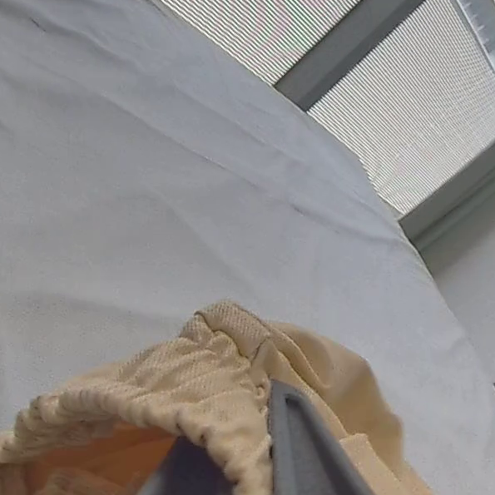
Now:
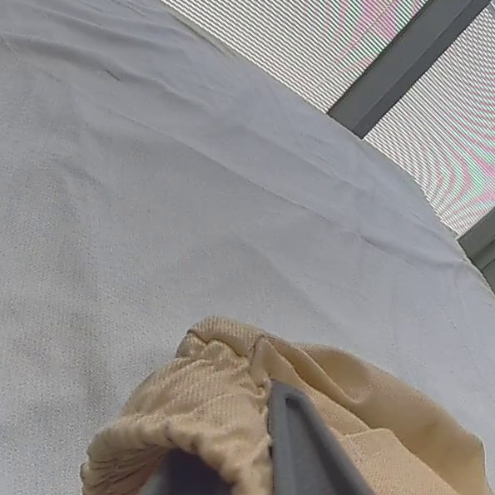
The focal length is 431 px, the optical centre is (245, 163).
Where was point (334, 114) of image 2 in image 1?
[280, 87]
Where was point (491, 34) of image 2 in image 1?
[446, 20]
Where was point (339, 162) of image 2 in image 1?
[276, 132]
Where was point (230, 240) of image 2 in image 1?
[141, 194]
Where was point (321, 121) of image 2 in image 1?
[264, 92]
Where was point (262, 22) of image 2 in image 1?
out of view
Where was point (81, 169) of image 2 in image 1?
out of view
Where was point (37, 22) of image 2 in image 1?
out of view
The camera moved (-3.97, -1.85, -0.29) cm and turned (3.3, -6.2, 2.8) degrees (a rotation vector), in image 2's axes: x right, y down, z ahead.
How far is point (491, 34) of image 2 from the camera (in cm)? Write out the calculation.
Same point in image 1: (446, 20)
Lens distortion: too large to triangulate
Depth ≈ 138.7 cm
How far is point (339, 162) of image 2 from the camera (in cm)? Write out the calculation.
Same point in image 1: (276, 132)
Lens distortion: small
With the camera's turn undone = (276, 132) rotated by (-3.3, 6.2, -2.8) degrees = (322, 154)
Shift in x = 322 - 339 = -17 px
Pixels from centre = 322 - 245 = 77 px
Depth = (focal length · move right - pixels from centre · move ahead) / shift = (431 · (-3.97) - 77 · (-0.29)) / (-17) = (-1711.07 - (-22.33)) / (-17) = -1688.74 / (-17) = 99.3 cm
